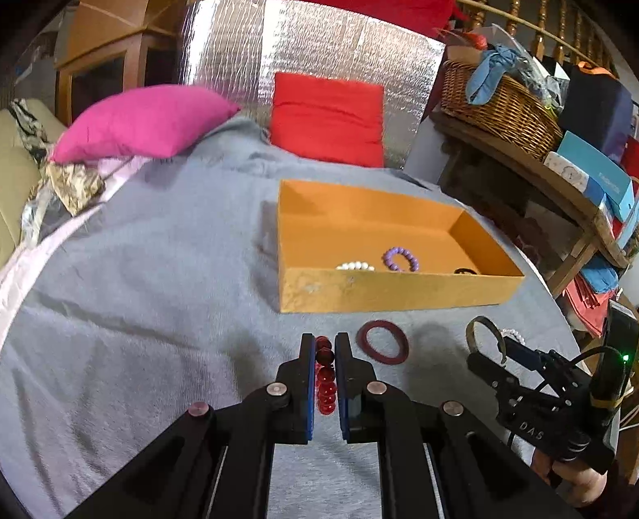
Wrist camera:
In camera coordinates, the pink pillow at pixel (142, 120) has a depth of 31.1 cm.
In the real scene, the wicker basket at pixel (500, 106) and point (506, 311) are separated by 62.5 cm, point to point.
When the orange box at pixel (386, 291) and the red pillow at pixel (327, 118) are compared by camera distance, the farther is the red pillow.
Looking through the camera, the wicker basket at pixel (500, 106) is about 49.6 cm away.
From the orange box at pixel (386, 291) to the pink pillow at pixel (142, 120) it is 48.2 cm.
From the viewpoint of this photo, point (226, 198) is 40.8 cm away.
